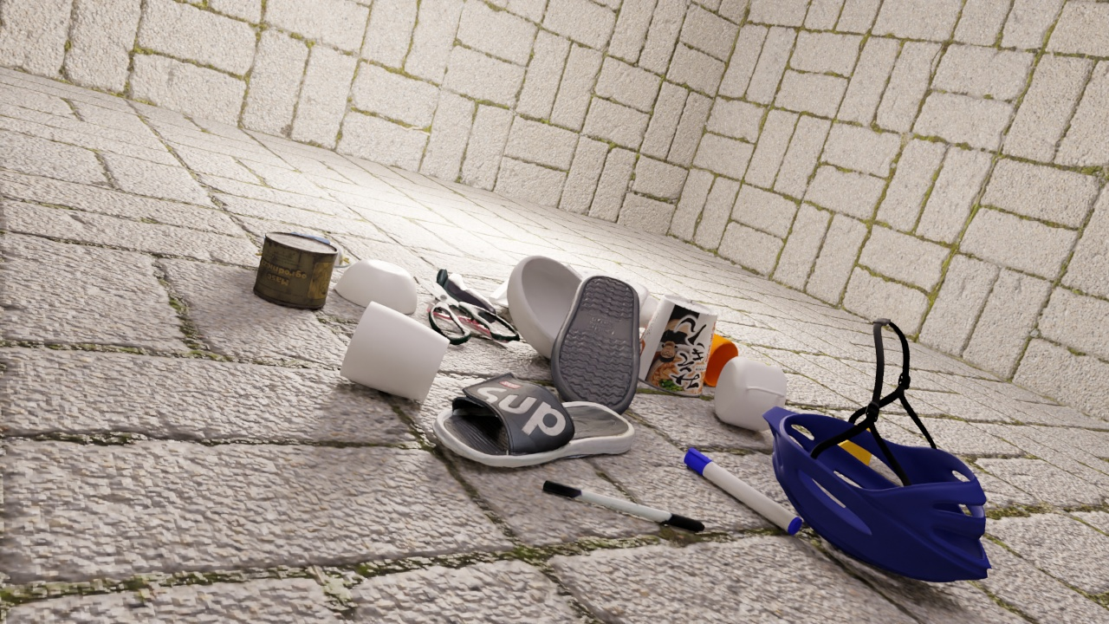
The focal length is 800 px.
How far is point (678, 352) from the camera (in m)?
1.126
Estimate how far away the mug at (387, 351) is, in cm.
81.9
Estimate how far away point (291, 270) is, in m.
0.962
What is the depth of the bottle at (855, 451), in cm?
110.5
